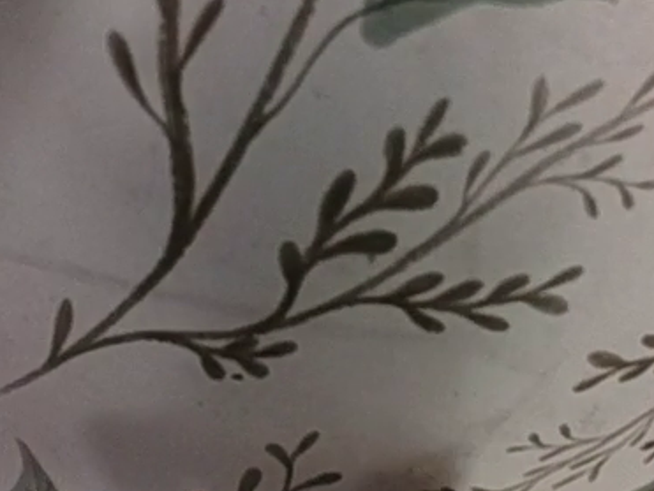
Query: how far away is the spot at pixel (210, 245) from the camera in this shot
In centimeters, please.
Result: It's roughly 7.0 cm from the lens.
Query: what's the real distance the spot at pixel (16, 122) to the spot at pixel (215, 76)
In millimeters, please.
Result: Roughly 24 mm in a straight line.
